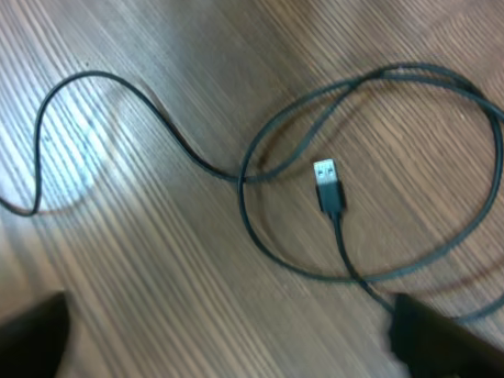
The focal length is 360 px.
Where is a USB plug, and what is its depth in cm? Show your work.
Location: (331, 192)
Endpoints: (323, 160), (335, 215)
Apparent size = √((335 - 323)² + (215 - 160)²) = 56 px
True size ≈ 3.3 cm
Depth = focal length · true size / apparent size = 360 · 3.3 / 56 = 21.2 cm
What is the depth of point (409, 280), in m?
0.21
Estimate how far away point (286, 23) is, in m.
0.21
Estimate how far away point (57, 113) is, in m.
0.26
